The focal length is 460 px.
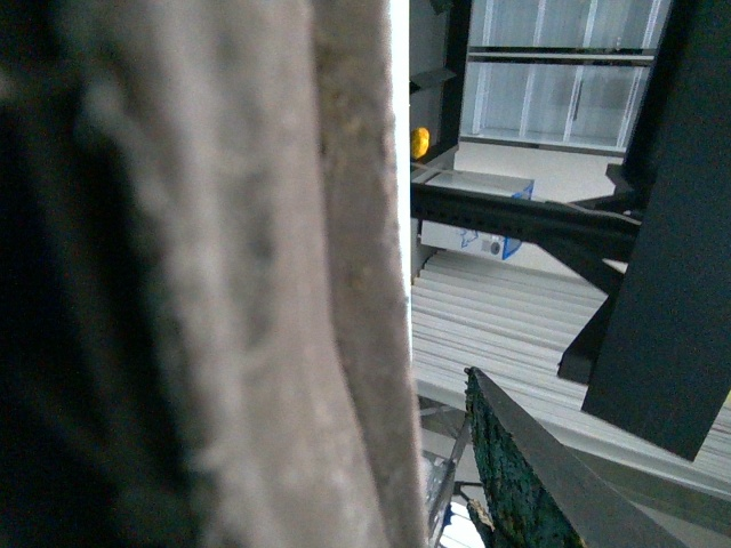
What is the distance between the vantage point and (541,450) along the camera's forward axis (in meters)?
0.074

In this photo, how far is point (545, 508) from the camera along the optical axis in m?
0.067

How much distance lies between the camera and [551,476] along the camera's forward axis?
0.227ft

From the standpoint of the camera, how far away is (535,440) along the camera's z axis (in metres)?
0.077

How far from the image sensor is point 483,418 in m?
0.089

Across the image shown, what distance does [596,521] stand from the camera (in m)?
0.062
